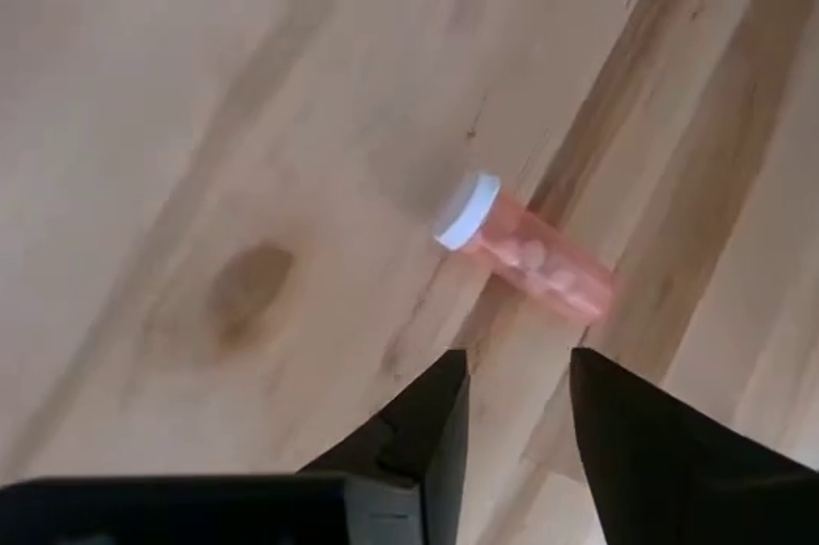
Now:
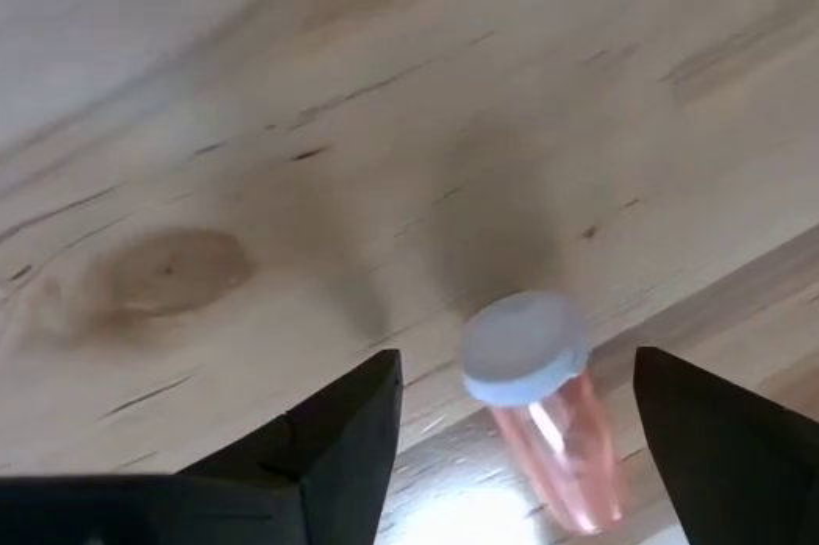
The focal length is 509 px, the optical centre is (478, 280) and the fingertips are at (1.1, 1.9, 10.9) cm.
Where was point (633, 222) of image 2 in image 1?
[493, 113]
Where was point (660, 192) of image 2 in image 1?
[496, 88]
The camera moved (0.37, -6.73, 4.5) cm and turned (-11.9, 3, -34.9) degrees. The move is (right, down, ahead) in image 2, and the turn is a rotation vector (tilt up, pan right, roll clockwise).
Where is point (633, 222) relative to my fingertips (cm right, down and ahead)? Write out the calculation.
Same point in image 1: (493, 113)
Lens distortion: small
Corrected for the turn = (493, 113) rotated by (11.9, -3, 34.9) degrees = (602, 29)
Disparity in y = 29 - 222 = -193 px
Pixels from centre = 29 - 280 = -251 px
Depth = (focal length × move down - pixels from centre × move ahead) / disparity = (509 × (-6.73) - (-251) × 4.5) / (-193) = (-3425.57 - (-1129.5)) / (-193) = -2296.07 / (-193) = 11.9 cm
Right of the camera = (x - centre x) × depth / focal length = (633 - 478) × 11.9 / 509 = 3.6 cm
Down from the camera = (y - centre y) × depth / focal length = (222 - 280) × 11.9 / 509 = -1.4 cm
From the fingertips = (right, down, depth) - fingertips = (3.6, -1.4, 11.9) - (1.1, 1.9, 10.9) = (2.5, -3.3, 1.0) cm
Between the fingers? no
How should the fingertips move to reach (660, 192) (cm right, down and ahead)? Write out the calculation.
Same point in image 1: (496, 88)
Lens distortion: small
Corrected for the turn = (496, 88) rotated by (11.9, -3, 34.9) degrees = (621, 7)
Disparity in y = 7 - 192 = -185 px
Pixels from centre = 7 - 280 = -273 px
Depth = (focal length × move down - pixels from centre × move ahead) / disparity = (509 × (-6.73) - (-273) × 4.5) / (-185) = (-3425.57 - (-1228.5)) / (-185) = -2197.07 / (-185) = 11.9 cm
Right of the camera = (x - centre x) × depth / focal length = (660 - 478) × 11.9 / 509 = 4.3 cm
Down from the camera = (y - centre y) × depth / focal length = (192 - 280) × 11.9 / 509 = -2.1 cm
From the fingertips = (right, down, depth) - fingertips = (4.3, -2.1, 11.9) - (1.1, 1.9, 10.9) = (3.2, -4.0, 1.0) cm
Between the fingers? no
